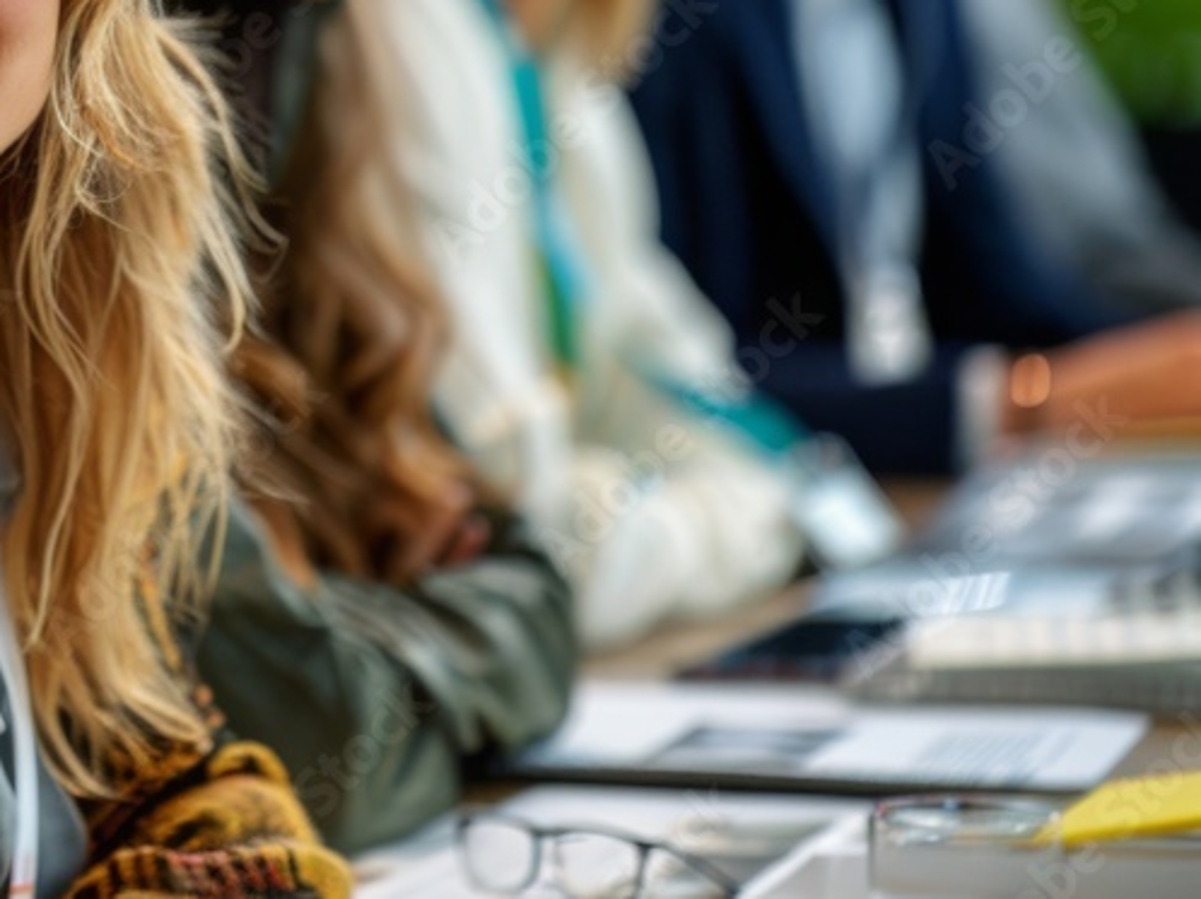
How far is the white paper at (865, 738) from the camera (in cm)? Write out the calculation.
Opposite edges: (556, 731), (1125, 754)
Actual span ≈ 19.2 cm
Span in the image = √((1125 − 556)² + (754 − 731)²) = 569 px
Focal length ≈ 8960 px
Distance = focal length × actual span / span in the image = 8960 × 19.2 / 569 = 302.3 cm
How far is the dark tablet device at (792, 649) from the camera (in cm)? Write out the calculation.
Opposite edges: (680, 675), (904, 621)
Actual span ≈ 8.2 cm
Span in the image = √((904 − 680)² + (675 − 621)²) = 230 px
Distance = focal length × actual span / span in the image = 8960 × 8.2 / 230 = 319.4 cm
